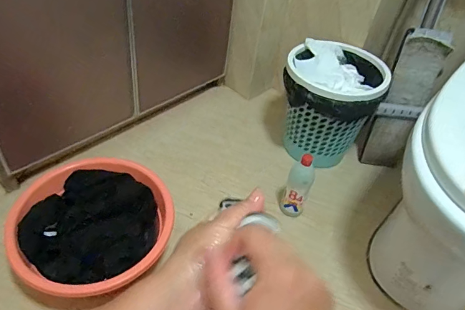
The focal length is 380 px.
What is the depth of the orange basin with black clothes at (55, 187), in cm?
87.3
